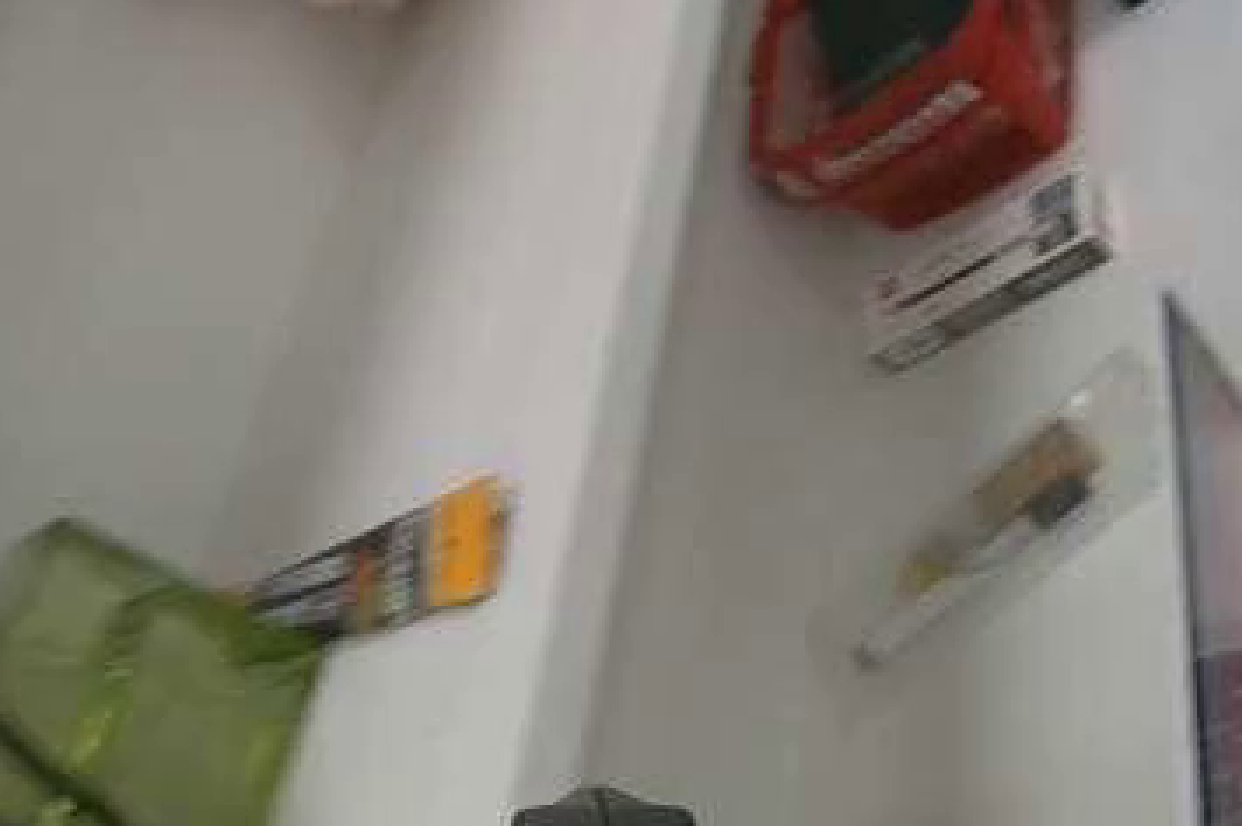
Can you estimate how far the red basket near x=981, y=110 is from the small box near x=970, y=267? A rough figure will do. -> 9 cm
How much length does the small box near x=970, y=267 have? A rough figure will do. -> 15 cm
